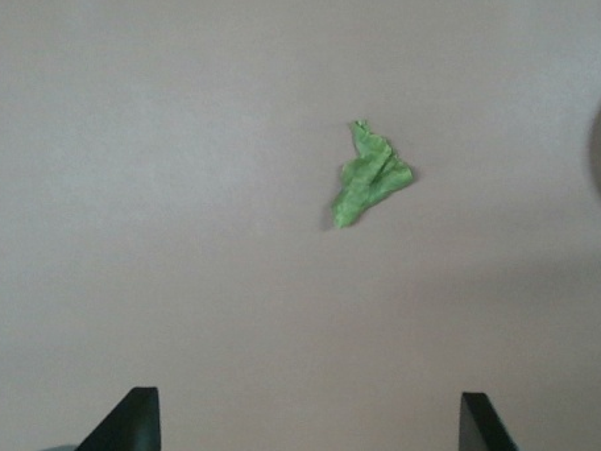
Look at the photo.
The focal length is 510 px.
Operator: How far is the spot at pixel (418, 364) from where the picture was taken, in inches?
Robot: 25.1
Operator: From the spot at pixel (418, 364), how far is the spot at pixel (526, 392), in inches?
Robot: 5.7
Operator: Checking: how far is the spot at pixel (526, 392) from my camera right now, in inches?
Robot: 24.7
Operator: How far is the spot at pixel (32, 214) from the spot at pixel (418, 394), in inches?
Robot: 21.1
